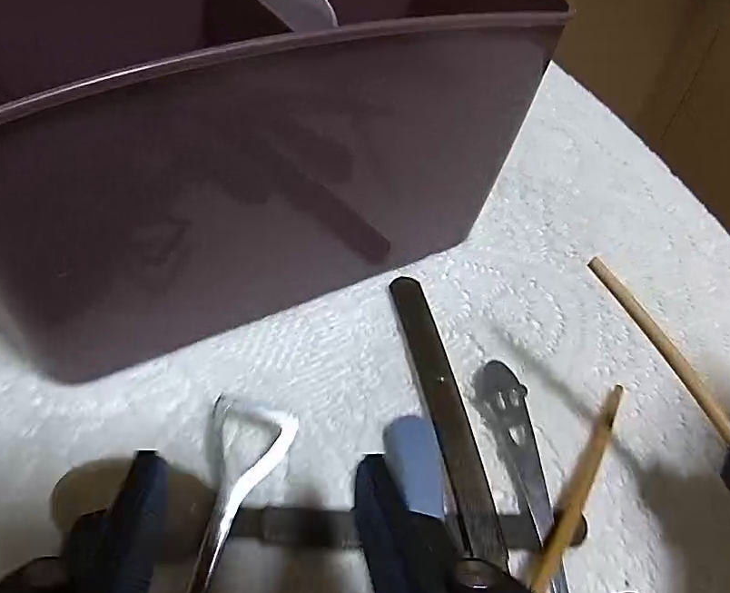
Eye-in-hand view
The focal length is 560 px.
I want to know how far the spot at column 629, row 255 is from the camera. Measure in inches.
Its depth is about 9.7in.

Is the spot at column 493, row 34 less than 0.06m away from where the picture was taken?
no

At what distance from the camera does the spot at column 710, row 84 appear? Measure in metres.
About 0.720m from the camera.

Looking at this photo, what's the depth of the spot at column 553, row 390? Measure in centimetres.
19.5cm from the camera.

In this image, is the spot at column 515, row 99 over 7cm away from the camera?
yes

